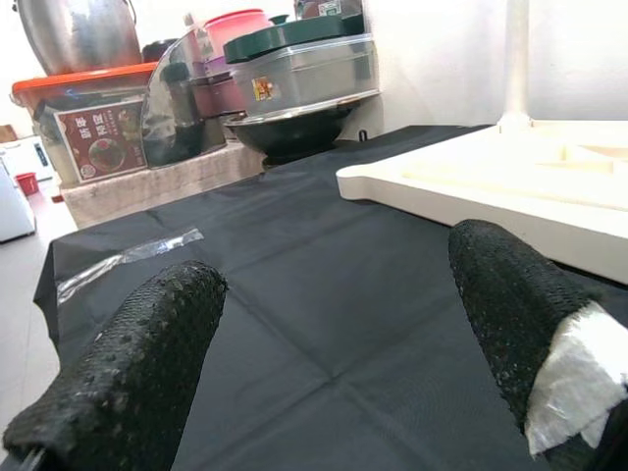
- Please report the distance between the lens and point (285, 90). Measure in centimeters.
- 95.2 cm
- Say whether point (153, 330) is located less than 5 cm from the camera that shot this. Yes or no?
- no
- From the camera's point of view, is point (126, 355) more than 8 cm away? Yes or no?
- no
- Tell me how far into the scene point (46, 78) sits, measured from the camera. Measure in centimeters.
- 99.5 cm
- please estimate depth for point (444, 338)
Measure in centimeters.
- 25.4 cm
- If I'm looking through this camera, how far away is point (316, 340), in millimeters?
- 272 mm
